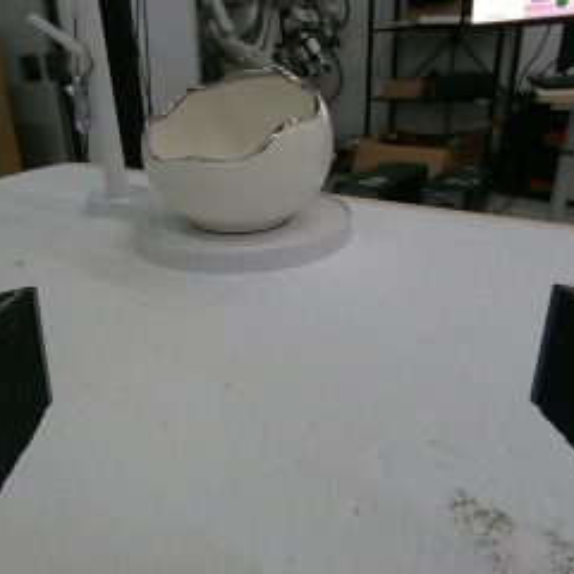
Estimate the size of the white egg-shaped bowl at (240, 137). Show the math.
Real size ≈ 12.3 cm
Edge pixels: (154, 186), (329, 121)
Size in the image = √((329 - 154)² + (186 - 121)²) = 187 px
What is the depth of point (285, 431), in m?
0.196
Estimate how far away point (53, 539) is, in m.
0.158
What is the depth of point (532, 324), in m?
0.255
